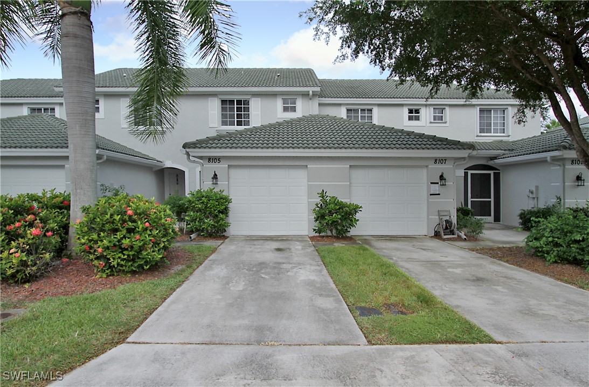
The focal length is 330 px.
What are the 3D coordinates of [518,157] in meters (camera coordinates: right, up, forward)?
(9.10, 1.48, 13.27)

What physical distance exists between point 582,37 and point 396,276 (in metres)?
7.60

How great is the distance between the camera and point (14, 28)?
6.53 metres

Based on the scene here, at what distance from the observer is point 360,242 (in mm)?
9688

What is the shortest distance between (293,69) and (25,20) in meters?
15.6

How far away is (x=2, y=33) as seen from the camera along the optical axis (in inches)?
250

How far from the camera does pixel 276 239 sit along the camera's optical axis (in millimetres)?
10234

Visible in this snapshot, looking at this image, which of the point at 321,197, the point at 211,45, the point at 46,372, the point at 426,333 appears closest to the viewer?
the point at 46,372

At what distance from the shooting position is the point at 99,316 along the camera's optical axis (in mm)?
4168

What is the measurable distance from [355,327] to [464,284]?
289 centimetres

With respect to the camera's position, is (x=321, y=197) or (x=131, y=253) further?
(x=321, y=197)

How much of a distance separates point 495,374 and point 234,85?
1598cm

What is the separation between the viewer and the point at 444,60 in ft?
29.5

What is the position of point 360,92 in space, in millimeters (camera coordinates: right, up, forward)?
(3732, 5736, 18562)

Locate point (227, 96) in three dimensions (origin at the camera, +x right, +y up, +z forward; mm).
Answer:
(-3406, 4918, 16531)

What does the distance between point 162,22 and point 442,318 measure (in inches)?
327

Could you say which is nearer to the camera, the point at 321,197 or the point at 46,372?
the point at 46,372

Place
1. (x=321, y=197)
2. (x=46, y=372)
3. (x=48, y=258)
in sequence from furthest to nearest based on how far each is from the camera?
(x=321, y=197) → (x=48, y=258) → (x=46, y=372)

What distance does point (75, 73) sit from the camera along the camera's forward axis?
21.4 feet

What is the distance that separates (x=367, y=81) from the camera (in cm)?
2097

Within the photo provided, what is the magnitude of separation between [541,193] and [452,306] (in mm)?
10803

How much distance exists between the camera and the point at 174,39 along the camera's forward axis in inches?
313

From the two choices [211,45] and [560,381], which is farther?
[211,45]
